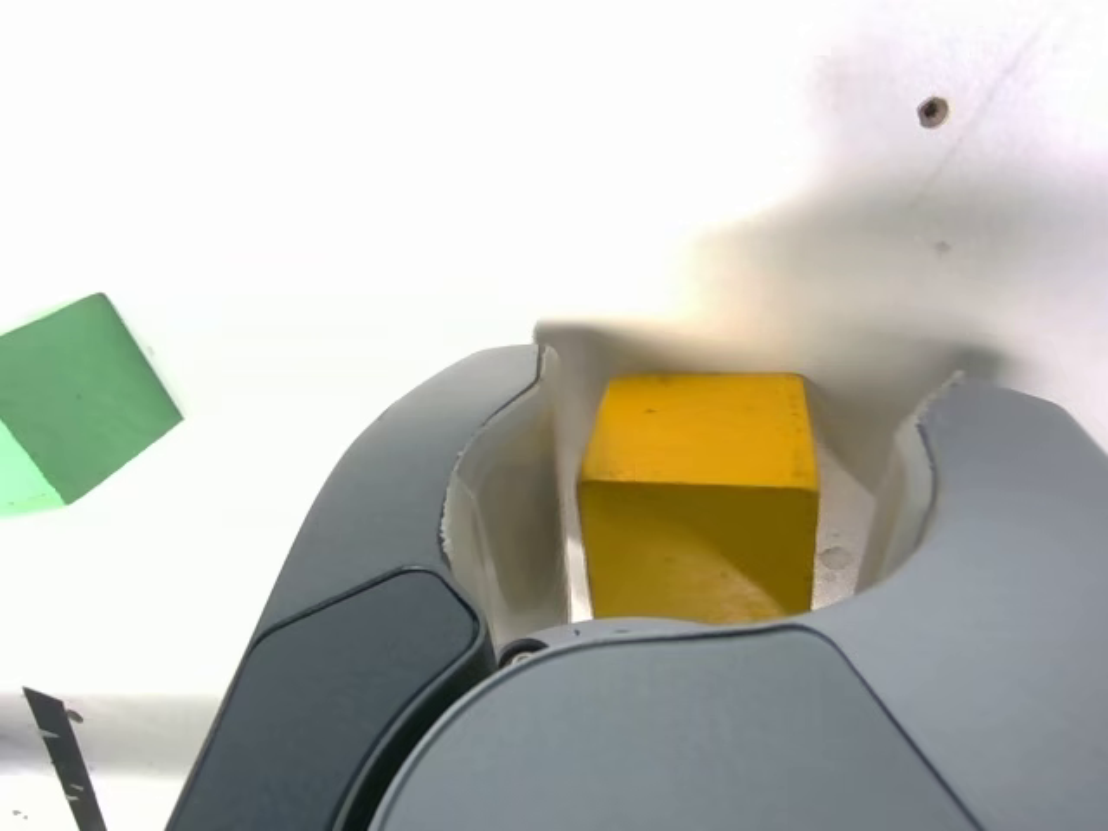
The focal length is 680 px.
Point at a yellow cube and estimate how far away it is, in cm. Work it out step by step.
Location: (700, 492)
Endpoints: (579, 498), (818, 498)
Apparent size = 818 - 579 = 239 px
Actual size ≈ 3.8 cm
Distance = focal length * actual size / apparent size = 680 * 3.8 / 239 = 10.8 cm
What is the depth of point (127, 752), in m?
0.309
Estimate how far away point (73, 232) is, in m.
0.164
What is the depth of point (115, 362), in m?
0.172
